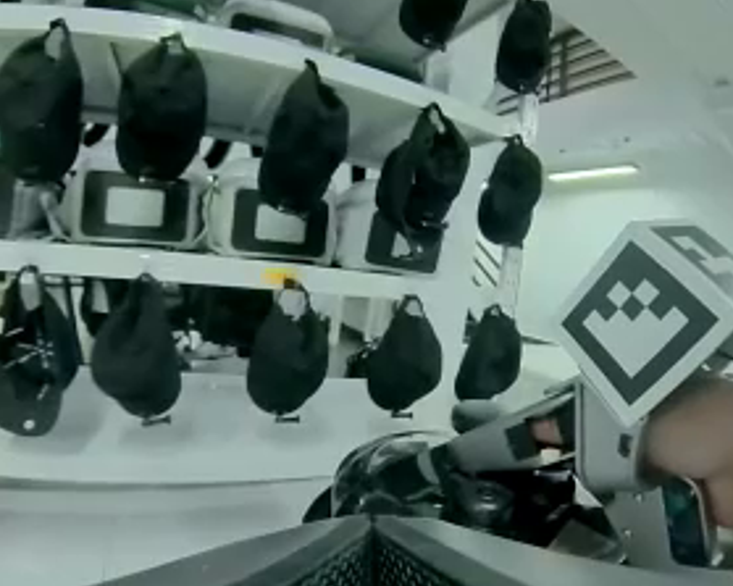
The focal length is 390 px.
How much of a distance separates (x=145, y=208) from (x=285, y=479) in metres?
0.661

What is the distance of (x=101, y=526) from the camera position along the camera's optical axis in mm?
985

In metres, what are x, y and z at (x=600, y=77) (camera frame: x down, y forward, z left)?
(-2.077, 3.257, -2.204)

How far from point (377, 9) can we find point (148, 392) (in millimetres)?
1240

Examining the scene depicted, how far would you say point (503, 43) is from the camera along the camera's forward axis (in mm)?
891

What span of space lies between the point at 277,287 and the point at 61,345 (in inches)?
15.63

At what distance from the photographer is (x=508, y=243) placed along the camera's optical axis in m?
0.954

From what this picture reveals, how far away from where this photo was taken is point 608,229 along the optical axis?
13.393 feet

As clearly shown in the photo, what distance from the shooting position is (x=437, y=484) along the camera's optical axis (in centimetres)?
25.2

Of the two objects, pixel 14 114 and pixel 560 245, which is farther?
pixel 560 245

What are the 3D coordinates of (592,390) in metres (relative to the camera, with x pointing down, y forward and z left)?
(0.043, 0.162, -0.102)

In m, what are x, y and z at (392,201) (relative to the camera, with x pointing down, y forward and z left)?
(-0.181, 0.772, -0.051)

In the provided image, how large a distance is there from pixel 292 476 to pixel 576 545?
28.02 inches

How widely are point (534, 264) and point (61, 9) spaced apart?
5063 millimetres

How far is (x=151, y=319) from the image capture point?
59.0 cm

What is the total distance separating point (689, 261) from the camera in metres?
0.137

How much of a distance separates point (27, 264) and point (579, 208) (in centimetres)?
501.5

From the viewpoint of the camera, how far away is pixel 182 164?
2.135ft

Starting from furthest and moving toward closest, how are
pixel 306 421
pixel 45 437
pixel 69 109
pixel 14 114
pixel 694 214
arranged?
pixel 694 214 → pixel 306 421 → pixel 45 437 → pixel 69 109 → pixel 14 114

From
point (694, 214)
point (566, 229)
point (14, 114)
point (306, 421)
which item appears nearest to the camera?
point (14, 114)

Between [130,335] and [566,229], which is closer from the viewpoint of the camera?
[130,335]

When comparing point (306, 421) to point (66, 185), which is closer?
point (66, 185)

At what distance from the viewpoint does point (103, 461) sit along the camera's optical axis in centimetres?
63.6
